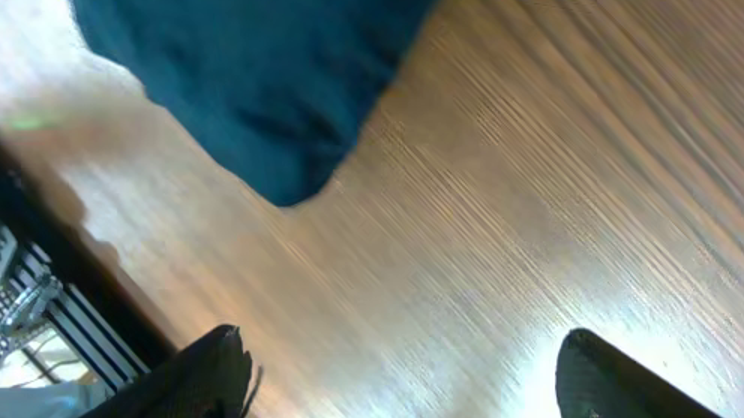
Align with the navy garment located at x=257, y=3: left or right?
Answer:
left
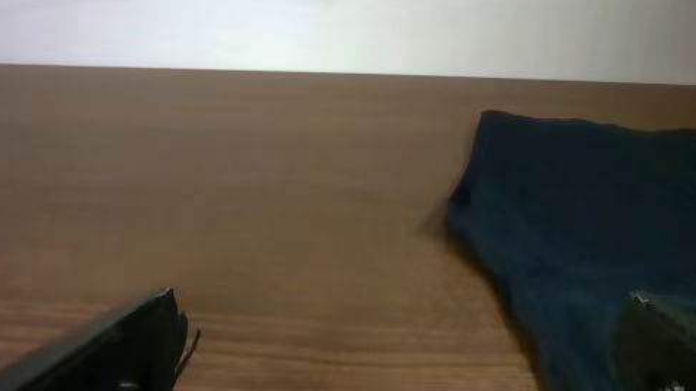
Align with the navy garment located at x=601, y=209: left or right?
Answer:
right
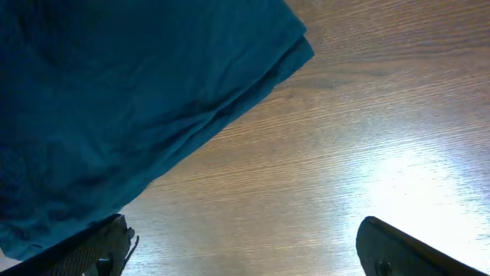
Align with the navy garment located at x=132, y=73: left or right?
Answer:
left
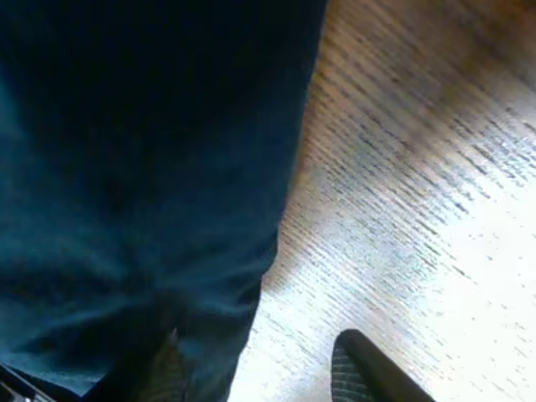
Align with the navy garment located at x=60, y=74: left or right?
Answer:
left
